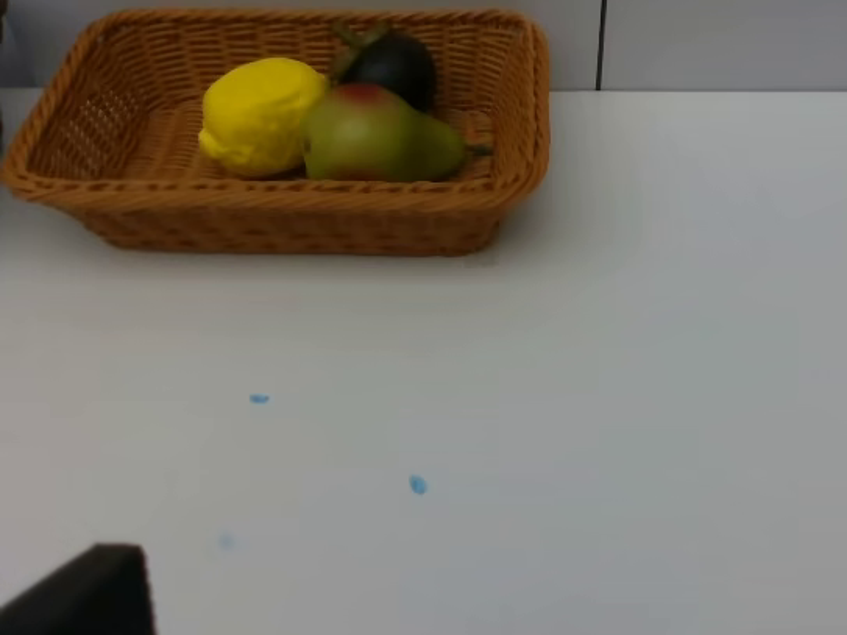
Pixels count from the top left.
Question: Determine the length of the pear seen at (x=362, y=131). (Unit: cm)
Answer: approx. 9.1 centimeters

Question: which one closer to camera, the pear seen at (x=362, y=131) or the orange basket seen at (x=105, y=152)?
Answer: the pear

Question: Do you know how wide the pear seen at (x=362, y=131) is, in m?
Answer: approx. 0.053 meters

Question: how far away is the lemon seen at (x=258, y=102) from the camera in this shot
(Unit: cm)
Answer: approx. 53.3 centimeters

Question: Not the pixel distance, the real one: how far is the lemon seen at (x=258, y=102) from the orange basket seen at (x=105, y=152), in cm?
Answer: approx. 12.2 centimeters

